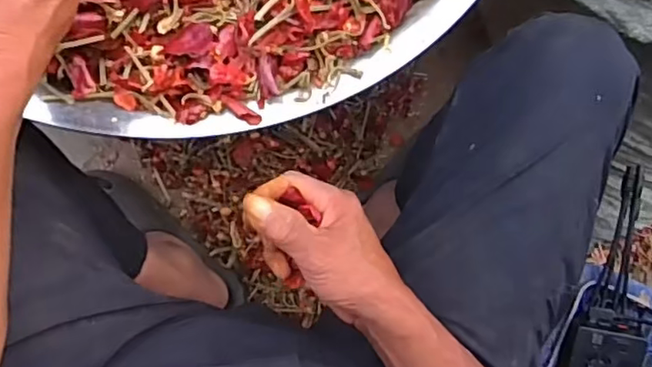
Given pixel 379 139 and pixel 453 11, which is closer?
pixel 453 11

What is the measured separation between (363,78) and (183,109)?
14.4 centimetres

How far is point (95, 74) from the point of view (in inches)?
19.09

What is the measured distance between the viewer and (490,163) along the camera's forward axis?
423 millimetres

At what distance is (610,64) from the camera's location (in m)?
0.403

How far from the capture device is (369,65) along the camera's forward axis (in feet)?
1.572

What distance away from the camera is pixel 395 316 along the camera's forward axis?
403mm

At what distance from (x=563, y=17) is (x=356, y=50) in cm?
16.2

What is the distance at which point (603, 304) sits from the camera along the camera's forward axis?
59.2cm

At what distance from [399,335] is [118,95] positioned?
0.282 metres

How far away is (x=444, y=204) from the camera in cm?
44.3

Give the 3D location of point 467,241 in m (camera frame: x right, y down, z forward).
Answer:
(0.108, 0.044, 0.426)

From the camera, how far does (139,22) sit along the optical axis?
46.7 cm

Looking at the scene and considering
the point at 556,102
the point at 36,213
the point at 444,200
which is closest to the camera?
the point at 556,102

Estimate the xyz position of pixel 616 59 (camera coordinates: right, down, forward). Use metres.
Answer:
(0.214, -0.091, 0.407)

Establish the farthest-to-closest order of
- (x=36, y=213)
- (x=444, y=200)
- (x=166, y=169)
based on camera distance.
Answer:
(x=166, y=169)
(x=36, y=213)
(x=444, y=200)

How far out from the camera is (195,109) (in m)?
0.468

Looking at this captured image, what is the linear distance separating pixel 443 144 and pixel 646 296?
1.086ft

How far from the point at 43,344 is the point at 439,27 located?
38.8 cm

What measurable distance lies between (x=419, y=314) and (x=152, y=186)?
550 millimetres

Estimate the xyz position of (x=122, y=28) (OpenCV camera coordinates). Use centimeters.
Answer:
(-15.0, -11.5, 46.4)

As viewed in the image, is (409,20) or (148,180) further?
(148,180)

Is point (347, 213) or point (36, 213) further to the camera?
point (36, 213)
